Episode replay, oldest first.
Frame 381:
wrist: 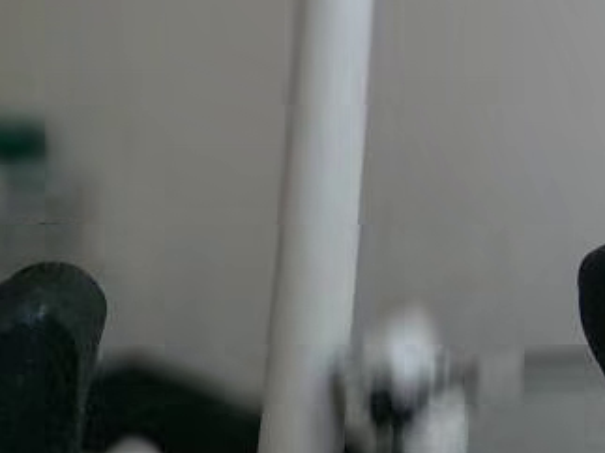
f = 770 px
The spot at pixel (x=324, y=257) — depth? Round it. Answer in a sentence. The range from the camera to the spot at pixel (x=324, y=257) is 11 inches.
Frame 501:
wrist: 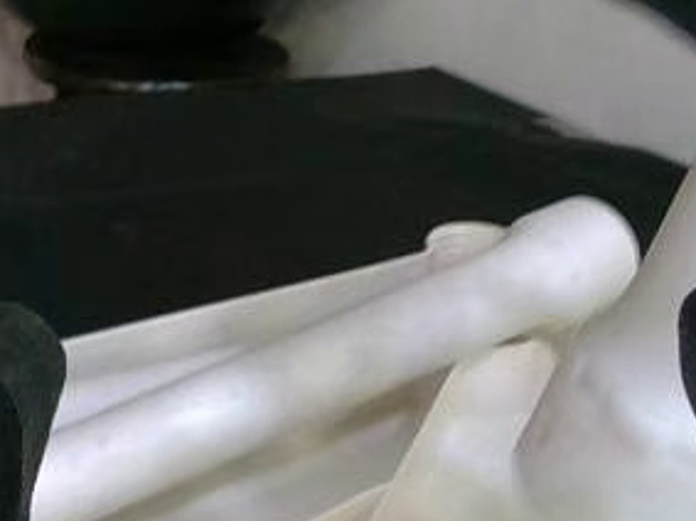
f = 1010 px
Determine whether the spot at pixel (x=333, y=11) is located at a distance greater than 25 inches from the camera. Yep
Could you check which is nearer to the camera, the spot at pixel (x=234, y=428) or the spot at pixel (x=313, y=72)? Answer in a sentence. Between the spot at pixel (x=234, y=428) and the spot at pixel (x=313, y=72), the one more in the foreground is the spot at pixel (x=234, y=428).
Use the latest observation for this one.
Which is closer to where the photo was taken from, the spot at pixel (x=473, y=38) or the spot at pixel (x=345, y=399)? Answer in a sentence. Between the spot at pixel (x=473, y=38) and the spot at pixel (x=345, y=399), the one closer to the camera is the spot at pixel (x=345, y=399).
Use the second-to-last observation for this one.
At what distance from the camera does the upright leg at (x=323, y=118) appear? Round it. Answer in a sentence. The distance from the camera to the upright leg at (x=323, y=118) is 12 inches.
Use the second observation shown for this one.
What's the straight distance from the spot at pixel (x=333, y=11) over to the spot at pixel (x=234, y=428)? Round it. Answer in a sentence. The Euclidean distance from the spot at pixel (x=333, y=11) to the spot at pixel (x=234, y=428) measures 29 inches.
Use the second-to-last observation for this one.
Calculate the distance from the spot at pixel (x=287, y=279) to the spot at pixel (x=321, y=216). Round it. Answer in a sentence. Measured point to point, the spot at pixel (x=287, y=279) and the spot at pixel (x=321, y=216) are 1 inch apart.
